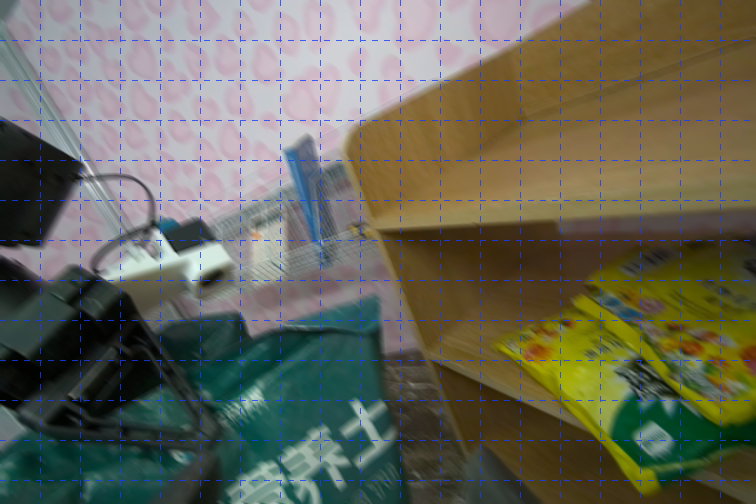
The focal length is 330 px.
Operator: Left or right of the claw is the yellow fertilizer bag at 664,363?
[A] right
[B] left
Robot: [A] right
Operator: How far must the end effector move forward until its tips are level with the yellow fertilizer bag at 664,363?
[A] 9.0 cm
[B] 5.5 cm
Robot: [A] 9.0 cm
